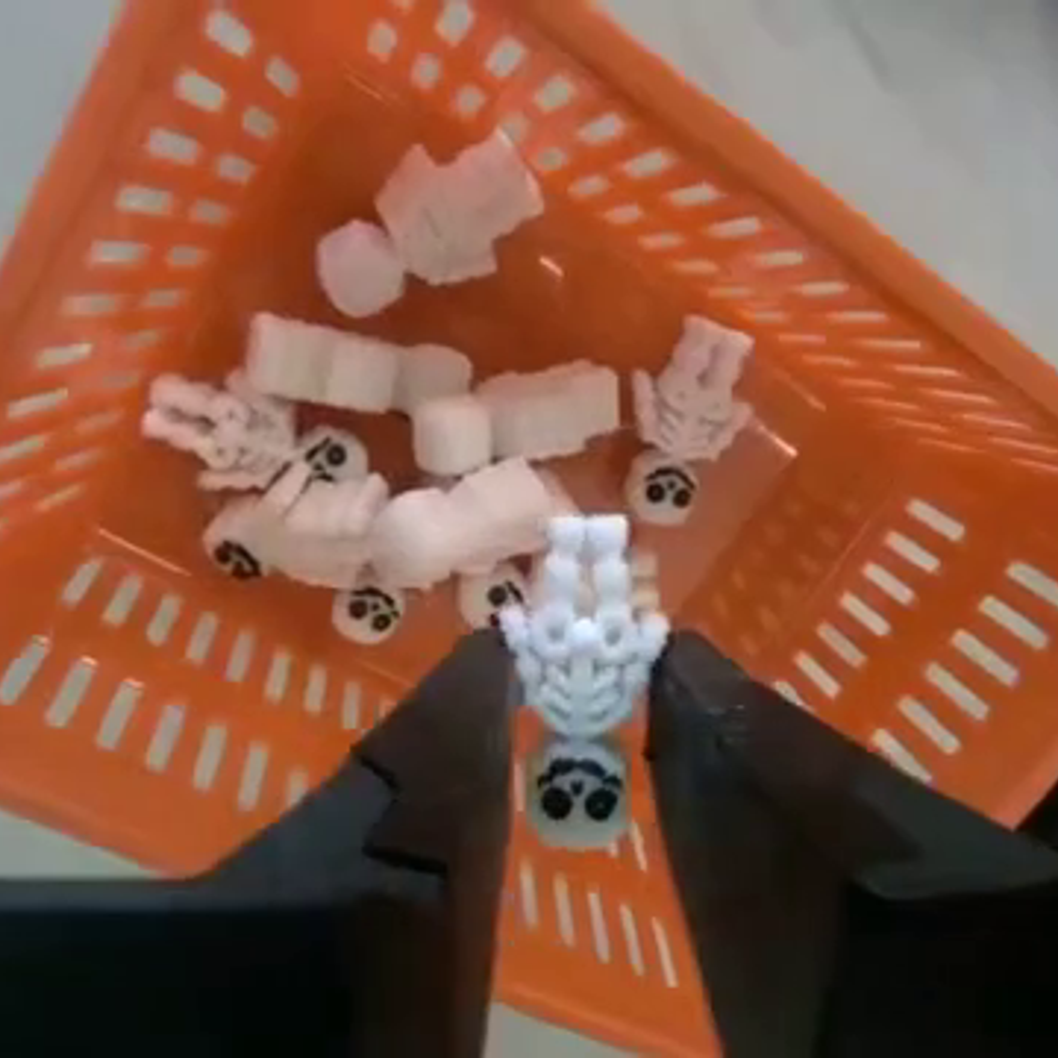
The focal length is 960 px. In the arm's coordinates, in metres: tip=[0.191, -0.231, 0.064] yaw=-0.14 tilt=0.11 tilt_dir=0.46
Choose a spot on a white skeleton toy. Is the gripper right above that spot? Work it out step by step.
White skeleton toy: at (577, 662)
Spot straight below the gripper: (600, 690)
Error right in the picture ≈ -0.004 m
Error up in the picture ≈ 0.007 m
Picture right, in the arm's axes = (cos(yaw), sin(yaw)) = (cos(-0.14), sin(-0.14)) = (0.990, -0.140)
Picture up, in the arm's axes = (-sin(yaw), cos(yaw)) = (0.140, 0.990)
Move = error right × picture right + error up × picture up = -0.004 × (0.990, -0.140) + 0.007 × (0.140, 0.990) = (-0.003, 0.007) m
Goal = tip + move = (0.191, -0.231) + (-0.003, 0.007) = (0.188, -0.224) m
Distance to move = √((-0.003)² + 0.007²) = 0.008 m
Lined up (within 0.02 m)? 0.008 < 0.02, so yes
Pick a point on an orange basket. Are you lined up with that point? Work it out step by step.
Orange basket: at (956, 601)
Spot straight below the gripper: (600, 690)
Error right in the picture ≈ 0.069 m
Error up in the picture ≈ -0.008 m (as if seen from straight overhead; perspective puts the point's pixel above the landing spot)
Picture right, in the arm's axes = (cos(yaw), sin(yaw)) = (cos(-0.14), sin(-0.14)) = (0.990, -0.140)
Picture up, in the arm's axes = (-sin(yaw), cos(yaw)) = (0.140, 0.990)
Move = error right × picture right + error up × picture up = 0.069 × (0.990, -0.140) + (-0.008) × (0.140, 0.990) = (0.067, -0.018) m
Goal = tip + move = (0.191, -0.231) + (0.067, -0.018) = (0.258, -0.249) m
Distance to move = √(0.067² + (-0.018)²) = 0.069 m
Lined up (within 0.02 m)? 0.069 ≥ 0.02, so no
